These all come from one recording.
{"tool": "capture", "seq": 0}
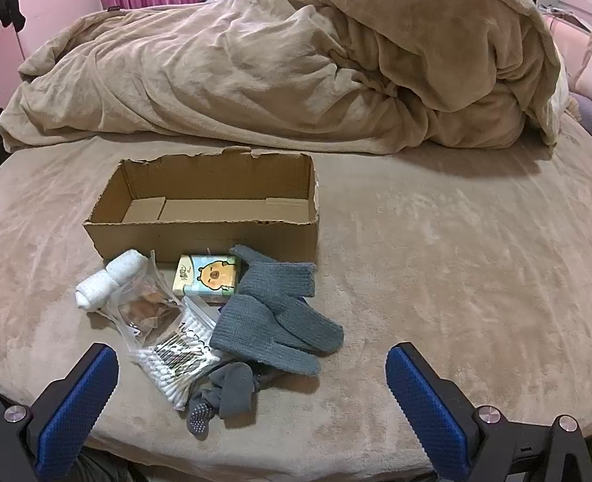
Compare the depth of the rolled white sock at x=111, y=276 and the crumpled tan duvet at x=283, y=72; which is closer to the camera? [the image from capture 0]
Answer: The rolled white sock
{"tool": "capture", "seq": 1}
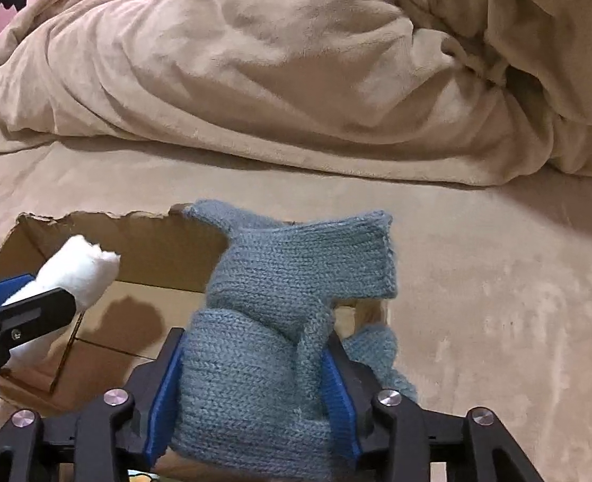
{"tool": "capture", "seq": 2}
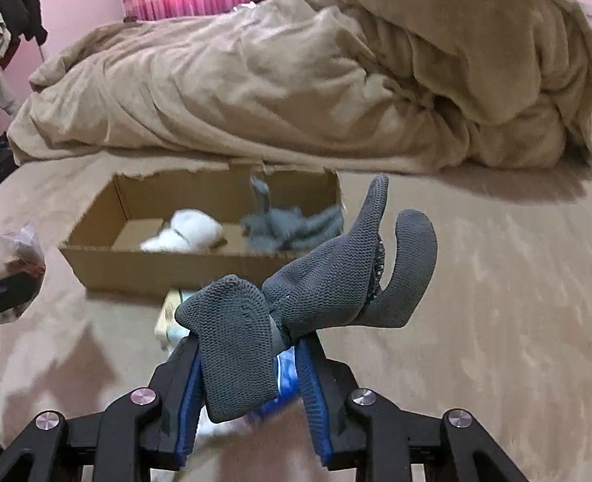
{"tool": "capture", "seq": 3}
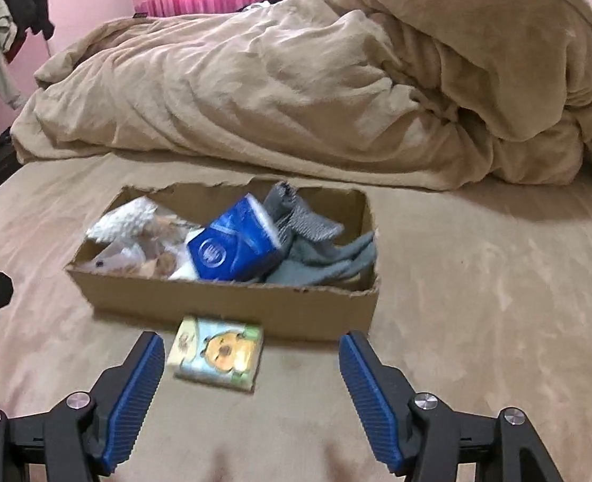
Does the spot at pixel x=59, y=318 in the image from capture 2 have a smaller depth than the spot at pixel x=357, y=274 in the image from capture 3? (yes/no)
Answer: No
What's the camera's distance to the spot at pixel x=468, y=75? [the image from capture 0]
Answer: 39.9 centimetres
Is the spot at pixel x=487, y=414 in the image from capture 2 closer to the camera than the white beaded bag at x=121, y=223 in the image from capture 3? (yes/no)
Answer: Yes
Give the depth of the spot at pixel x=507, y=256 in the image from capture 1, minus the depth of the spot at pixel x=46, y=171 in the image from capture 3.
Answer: -28.8 centimetres
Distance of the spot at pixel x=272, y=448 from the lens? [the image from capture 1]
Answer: 8.1 centimetres
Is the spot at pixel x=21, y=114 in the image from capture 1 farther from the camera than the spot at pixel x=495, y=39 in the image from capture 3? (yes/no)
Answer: Yes
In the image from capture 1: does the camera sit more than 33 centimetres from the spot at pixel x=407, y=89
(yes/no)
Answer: No
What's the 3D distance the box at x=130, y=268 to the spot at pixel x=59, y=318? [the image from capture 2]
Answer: 11.6 centimetres
